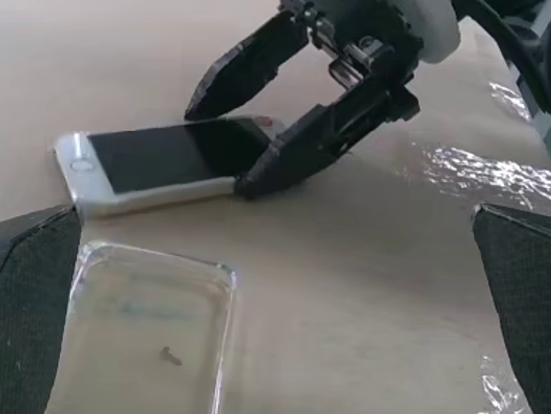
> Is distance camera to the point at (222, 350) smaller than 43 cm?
Yes.
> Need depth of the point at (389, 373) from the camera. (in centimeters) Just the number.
19.5
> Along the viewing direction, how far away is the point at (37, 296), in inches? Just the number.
3.0
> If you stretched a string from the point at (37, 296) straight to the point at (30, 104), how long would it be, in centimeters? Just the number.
22.4
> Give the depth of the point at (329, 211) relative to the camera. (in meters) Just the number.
0.257
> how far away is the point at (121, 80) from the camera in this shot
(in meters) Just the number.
0.306
